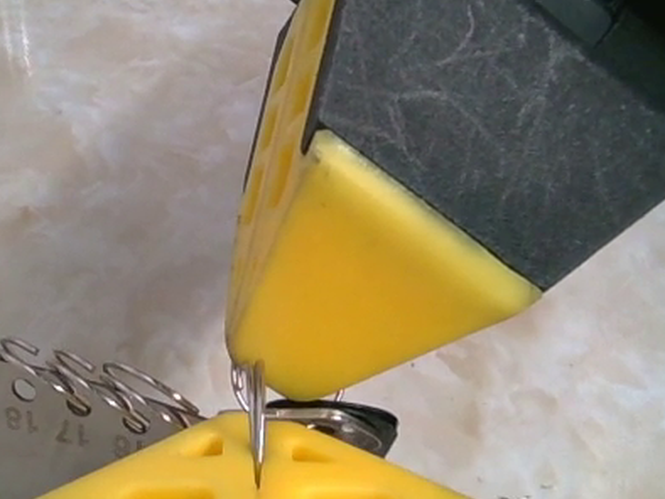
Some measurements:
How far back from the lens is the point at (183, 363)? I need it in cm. Approx. 23.5 cm.
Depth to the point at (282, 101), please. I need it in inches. Approx. 4.2 in.
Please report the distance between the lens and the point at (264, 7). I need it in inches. Approx. 18.1 in.
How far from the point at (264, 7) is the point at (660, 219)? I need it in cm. Approx. 28.4 cm.
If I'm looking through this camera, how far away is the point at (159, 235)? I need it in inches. Approx. 10.9 in.
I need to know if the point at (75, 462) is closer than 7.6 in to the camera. Yes.
